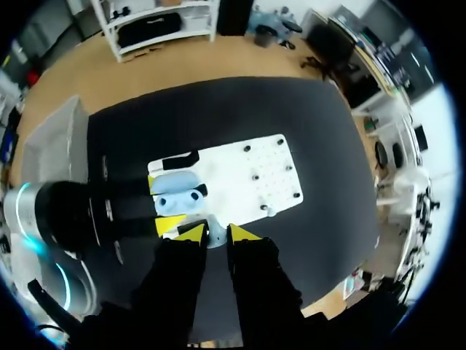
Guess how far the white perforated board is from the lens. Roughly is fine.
29 centimetres

